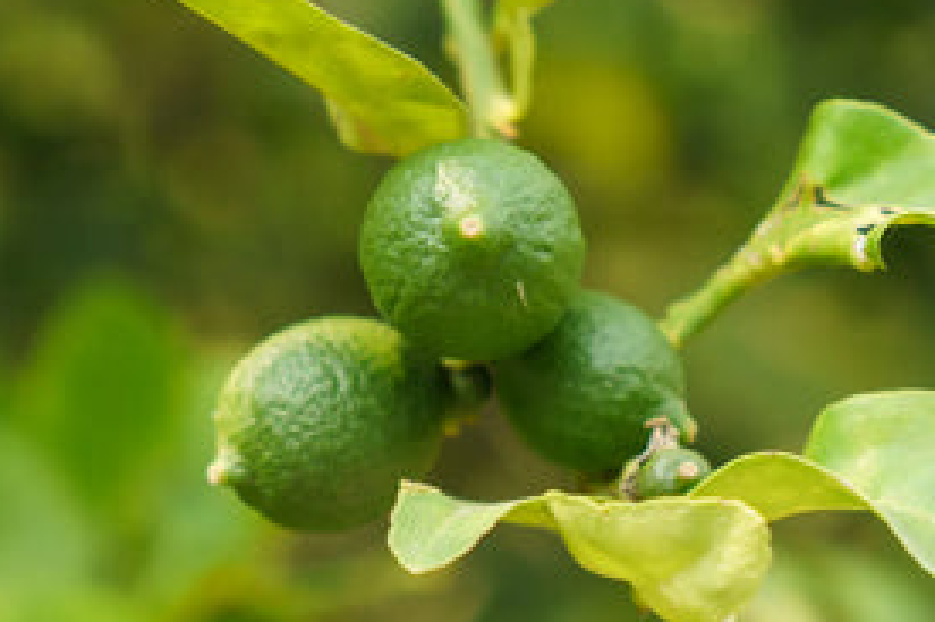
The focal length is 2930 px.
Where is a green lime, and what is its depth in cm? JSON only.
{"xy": [328, 423], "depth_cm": 41.3}
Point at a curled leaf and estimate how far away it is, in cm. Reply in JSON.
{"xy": [606, 545], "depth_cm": 37.2}
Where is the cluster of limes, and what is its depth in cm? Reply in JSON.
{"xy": [440, 348], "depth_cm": 41.3}
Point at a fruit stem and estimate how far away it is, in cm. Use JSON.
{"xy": [470, 39], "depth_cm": 44.5}
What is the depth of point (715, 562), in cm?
37.0
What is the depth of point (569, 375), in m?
0.415
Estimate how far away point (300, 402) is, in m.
0.413
